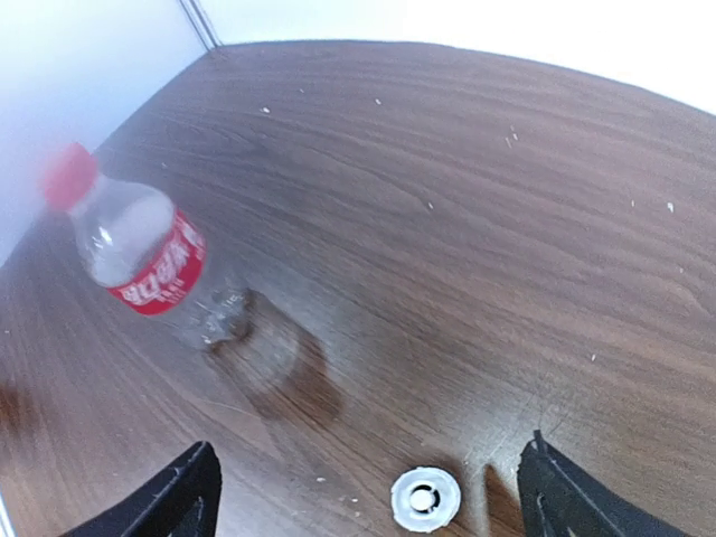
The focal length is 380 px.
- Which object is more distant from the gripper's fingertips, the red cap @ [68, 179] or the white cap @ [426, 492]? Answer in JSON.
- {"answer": "red cap"}
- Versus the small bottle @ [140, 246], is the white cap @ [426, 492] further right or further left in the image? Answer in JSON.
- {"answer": "right"}
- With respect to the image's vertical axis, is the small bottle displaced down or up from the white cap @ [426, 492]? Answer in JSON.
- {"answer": "up"}
